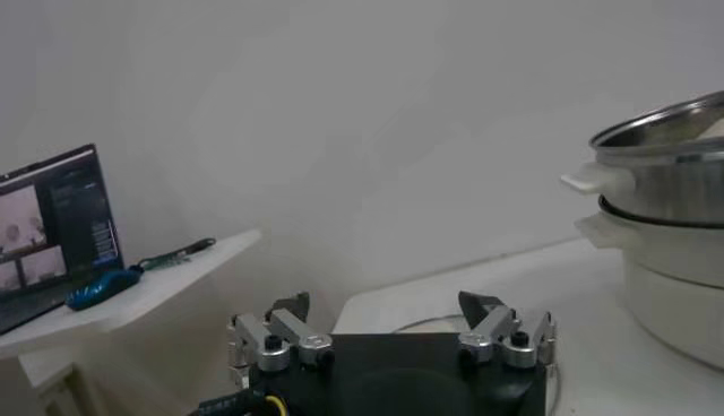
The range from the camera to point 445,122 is 73.0 cm.
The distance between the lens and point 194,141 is 82.1 cm.
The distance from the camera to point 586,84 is 67.3 cm.
